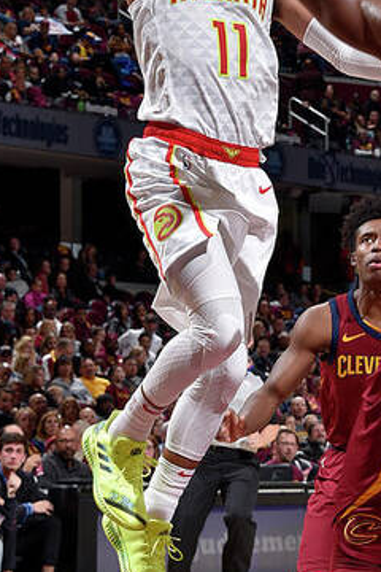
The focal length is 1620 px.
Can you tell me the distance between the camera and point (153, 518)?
5961 mm

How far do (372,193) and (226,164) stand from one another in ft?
74.8

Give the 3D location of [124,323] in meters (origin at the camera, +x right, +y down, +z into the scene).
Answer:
(-0.86, 0.48, 21.22)

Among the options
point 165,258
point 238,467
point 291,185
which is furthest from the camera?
point 291,185

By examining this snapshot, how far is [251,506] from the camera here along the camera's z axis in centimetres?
1154

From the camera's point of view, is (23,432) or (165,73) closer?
(165,73)

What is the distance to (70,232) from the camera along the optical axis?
28.7 meters

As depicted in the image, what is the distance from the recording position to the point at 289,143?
26.5 metres

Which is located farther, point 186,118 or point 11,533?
point 11,533

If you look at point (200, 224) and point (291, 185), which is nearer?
point (200, 224)

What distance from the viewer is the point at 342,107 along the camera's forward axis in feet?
96.6

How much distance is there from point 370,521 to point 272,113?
2.05 m

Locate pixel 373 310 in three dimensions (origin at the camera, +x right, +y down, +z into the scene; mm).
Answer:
(769, 103, 6782)

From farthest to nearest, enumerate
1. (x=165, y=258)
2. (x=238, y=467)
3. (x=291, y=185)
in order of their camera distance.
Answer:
(x=291, y=185)
(x=238, y=467)
(x=165, y=258)

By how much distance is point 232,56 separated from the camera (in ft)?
19.3

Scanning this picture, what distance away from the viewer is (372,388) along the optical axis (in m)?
4.63

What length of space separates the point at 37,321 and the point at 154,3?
13615 millimetres

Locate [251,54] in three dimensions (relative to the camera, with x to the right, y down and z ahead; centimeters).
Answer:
(23, -85, 592)

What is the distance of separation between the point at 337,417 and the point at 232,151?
1451mm

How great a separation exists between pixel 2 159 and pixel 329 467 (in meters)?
21.3

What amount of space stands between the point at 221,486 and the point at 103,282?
12695mm

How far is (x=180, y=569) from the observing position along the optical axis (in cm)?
1105

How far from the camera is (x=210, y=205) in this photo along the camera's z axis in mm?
5883
